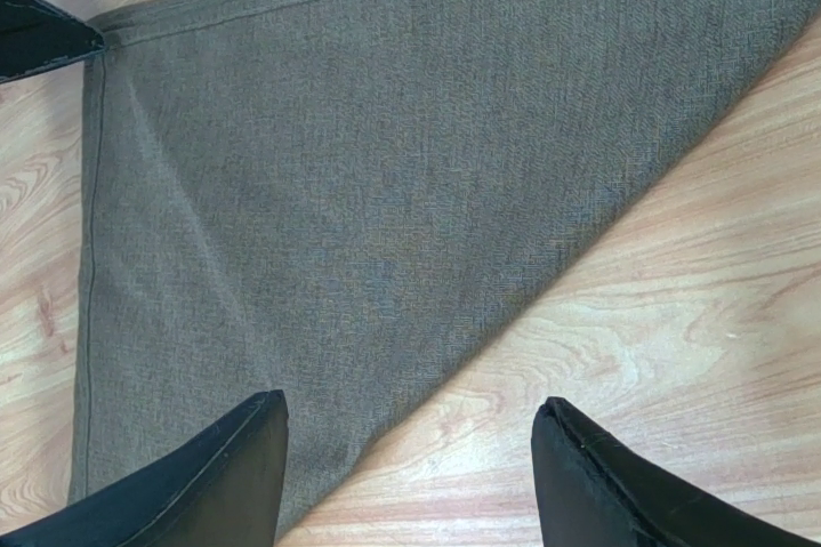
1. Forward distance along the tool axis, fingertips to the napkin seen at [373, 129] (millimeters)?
206mm.
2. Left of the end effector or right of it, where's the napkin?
Left.
